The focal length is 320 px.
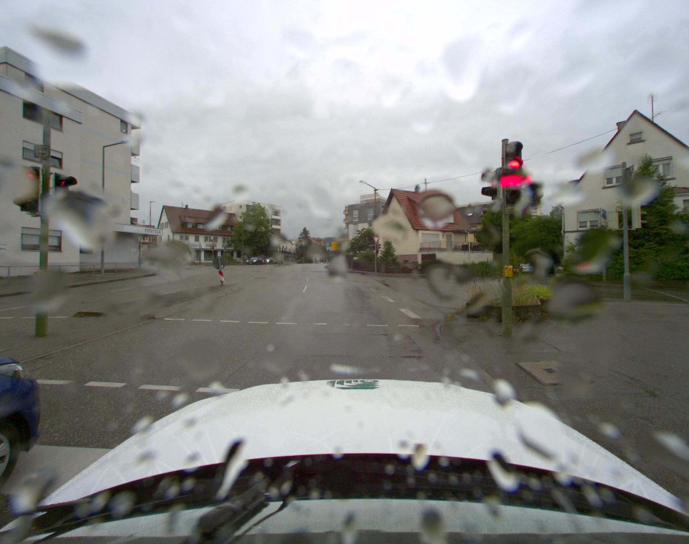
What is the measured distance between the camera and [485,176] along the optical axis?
5884 millimetres

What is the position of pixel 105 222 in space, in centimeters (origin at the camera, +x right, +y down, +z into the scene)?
(-2046, -419, 2763)

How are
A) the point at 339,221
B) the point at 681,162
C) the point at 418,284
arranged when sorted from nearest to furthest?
the point at 418,284, the point at 681,162, the point at 339,221

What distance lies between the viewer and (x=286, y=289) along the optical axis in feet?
49.6

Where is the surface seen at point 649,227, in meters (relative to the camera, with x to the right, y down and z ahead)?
(17.76, -2.59, 18.48)

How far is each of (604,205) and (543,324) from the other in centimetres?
2159

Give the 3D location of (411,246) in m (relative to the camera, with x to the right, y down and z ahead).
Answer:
(7.02, -2.66, 33.50)

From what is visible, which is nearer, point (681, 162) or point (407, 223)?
point (681, 162)

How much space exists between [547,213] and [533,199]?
2816cm

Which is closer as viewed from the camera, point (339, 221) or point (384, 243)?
point (384, 243)

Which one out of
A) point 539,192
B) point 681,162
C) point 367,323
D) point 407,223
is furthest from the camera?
point 407,223

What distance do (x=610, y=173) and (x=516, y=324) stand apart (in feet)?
74.2

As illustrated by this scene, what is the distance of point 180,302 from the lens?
9743 millimetres

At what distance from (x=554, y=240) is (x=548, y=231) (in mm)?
958

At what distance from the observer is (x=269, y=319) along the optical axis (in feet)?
26.5

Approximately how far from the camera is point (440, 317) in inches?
325

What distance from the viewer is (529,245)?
96.6 feet

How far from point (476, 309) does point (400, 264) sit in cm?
2522

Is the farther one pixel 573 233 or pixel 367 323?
pixel 573 233

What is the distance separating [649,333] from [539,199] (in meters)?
2.94

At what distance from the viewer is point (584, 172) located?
22.4m

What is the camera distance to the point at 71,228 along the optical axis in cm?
2467

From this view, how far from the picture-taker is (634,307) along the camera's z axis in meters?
8.23
